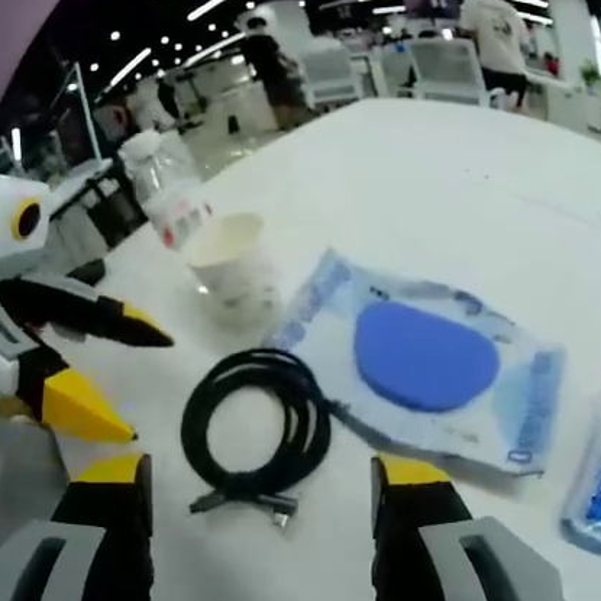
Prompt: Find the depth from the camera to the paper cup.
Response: 21.0 centimetres

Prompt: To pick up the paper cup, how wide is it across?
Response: 5.5 centimetres

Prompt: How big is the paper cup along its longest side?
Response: 9.4 centimetres

